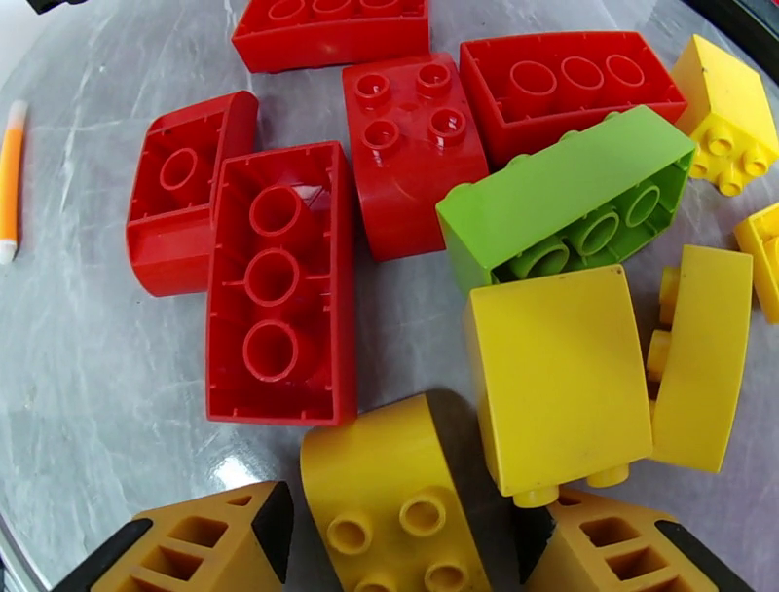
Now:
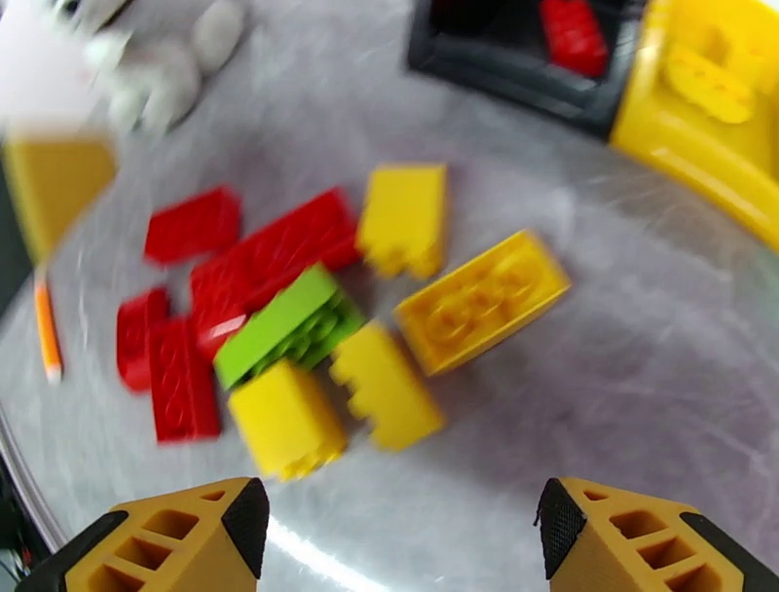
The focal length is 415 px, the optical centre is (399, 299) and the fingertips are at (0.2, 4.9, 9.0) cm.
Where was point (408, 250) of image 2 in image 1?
[754, 148]
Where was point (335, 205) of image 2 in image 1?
[647, 52]
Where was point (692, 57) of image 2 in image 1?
out of view
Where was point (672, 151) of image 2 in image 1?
out of view
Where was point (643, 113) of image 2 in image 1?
out of view
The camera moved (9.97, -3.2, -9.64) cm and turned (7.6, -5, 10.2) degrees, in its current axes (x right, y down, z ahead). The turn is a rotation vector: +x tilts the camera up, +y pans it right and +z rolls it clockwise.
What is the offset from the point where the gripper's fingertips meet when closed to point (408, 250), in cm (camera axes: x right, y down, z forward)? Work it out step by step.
In image 1: (754, 148)
Lens distortion: too large to triangulate
Depth ~ 17.1 cm
Right of the camera = (x - centre x) * depth / focal length = (408 - 399) * 17.1 / 415 = 0.4 cm
Down from the camera = (y - centre y) * depth / focal length = (250 - 299) * 17.1 / 415 = -2.0 cm
Offset = (right, down, depth) - fingertips = (0.4, -2.0, 17.1) - (0.2, 4.9, 9.0) = (0.2, -6.9, 8.1) cm
Is that point where the fingertips would close? no
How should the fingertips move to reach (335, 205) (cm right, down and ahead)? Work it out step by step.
In image 1: (647, 52)
Lens distortion: too large to triangulate
Depth ~ 19.3 cm
Right of the camera ~ -3.1 cm
Down from the camera ~ -4.5 cm
Offset = (right, down, depth) - fingertips = (-3.1, -4.5, 19.3) - (0.2, 4.9, 9.0) = (-3.3, -9.4, 10.3) cm
Is that point where the fingertips would close? no
